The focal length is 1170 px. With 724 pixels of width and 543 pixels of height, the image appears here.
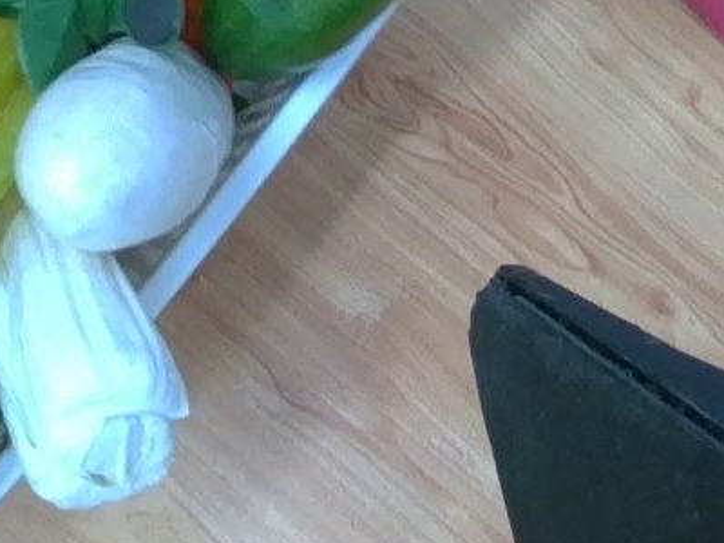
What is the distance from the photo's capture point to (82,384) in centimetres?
30.0

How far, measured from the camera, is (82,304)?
31.3 centimetres

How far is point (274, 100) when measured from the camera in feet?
1.270

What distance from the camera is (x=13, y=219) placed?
1.131 ft

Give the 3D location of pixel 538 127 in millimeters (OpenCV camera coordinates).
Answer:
(67, -58, 480)

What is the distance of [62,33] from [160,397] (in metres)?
0.114

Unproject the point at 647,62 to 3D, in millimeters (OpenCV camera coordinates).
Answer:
(111, -84, 489)

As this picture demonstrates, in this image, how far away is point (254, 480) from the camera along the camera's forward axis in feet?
1.498

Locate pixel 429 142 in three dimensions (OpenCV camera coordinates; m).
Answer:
(0.025, -0.052, 0.473)

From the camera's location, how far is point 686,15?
492 millimetres

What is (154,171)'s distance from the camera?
0.306 m

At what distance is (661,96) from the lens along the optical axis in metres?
0.489

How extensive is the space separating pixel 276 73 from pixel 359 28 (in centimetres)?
2.9

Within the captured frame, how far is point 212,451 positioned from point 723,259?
8.34 inches

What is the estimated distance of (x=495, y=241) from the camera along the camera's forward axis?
0.475 metres

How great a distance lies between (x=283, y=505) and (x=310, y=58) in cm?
18.5

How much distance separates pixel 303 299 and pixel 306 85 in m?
0.111

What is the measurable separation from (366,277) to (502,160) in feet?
0.234
